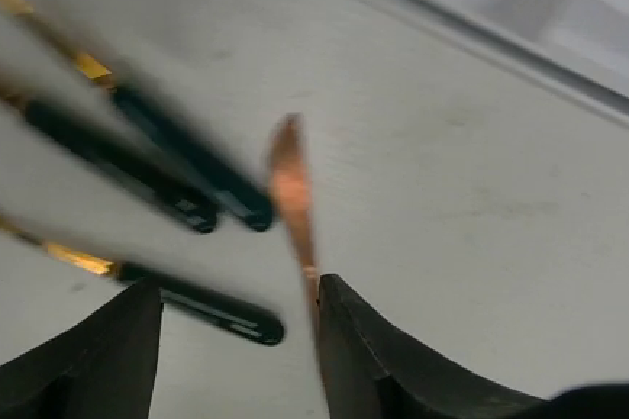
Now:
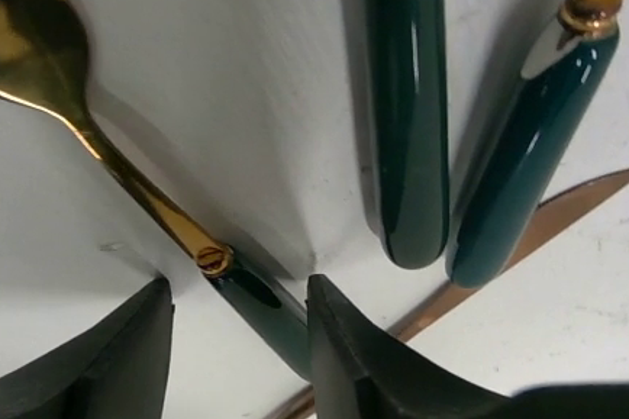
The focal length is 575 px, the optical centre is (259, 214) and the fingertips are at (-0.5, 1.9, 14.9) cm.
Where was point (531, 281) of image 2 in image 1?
[353, 210]
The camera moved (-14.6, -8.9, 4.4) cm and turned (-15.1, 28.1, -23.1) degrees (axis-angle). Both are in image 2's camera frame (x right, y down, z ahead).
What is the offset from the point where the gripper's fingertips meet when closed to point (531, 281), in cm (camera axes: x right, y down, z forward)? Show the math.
In image 1: (353, 210)
Lens distortion: small
Without the rotation = (353, 210) rotated by (15.1, -28.1, 23.1) degrees = (94, 33)
Parallax in x = 94 - 531 = -437 px
Pixels from centre = 94 - 259 = -165 px
Depth = (focal length × move right - pixels from centre × move ahead) / parallax = (575 × (-14.6) - (-165) × 4.4) / (-437) = (-8395 - (-726)) / (-437) = -7669 / (-437) = 17.5 cm
Right of the camera = (x - centre x) × depth / focal length = (531 - 259) × 17.5 / 575 = 8.3 cm
Down from the camera = (y - centre y) × depth / focal length = (281 - 214) × 17.5 / 575 = 2.0 cm
From the fingertips = (right, down, depth) - fingertips = (8.3, 2.0, 17.5) - (-0.5, 1.9, 14.9) = (8.8, 0.1, 2.6) cm
Is that point where the fingertips would close? no
